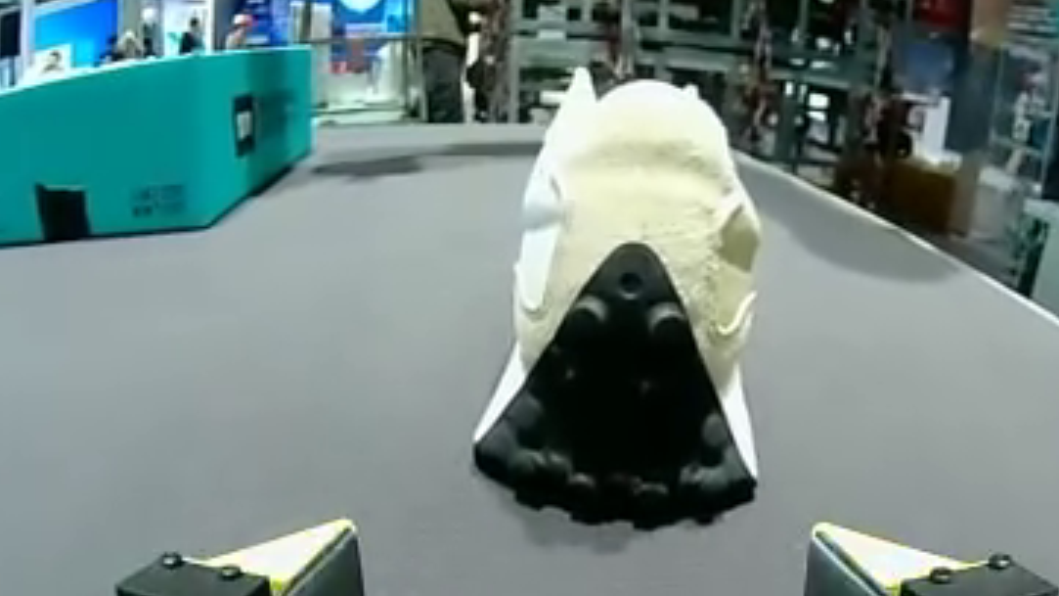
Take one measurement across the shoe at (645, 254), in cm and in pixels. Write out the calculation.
True size ≈ 12.5 cm
Edge pixels: (607, 518), (671, 85)
Apparent size = √((671 − 607)² + (518 − 85)²) = 438 px
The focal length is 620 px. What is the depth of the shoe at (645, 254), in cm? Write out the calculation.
Depth = focal length × true size ÷ apparent size = 620 × 12.5 ÷ 438 = 17.7 cm
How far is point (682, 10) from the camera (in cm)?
238.9
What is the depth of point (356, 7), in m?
4.060
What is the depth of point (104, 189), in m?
0.371
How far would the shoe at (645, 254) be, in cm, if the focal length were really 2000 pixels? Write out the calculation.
Depth = focal length × true size ÷ apparent size = 2000 × 12.5 ÷ 438 = 57.1 cm
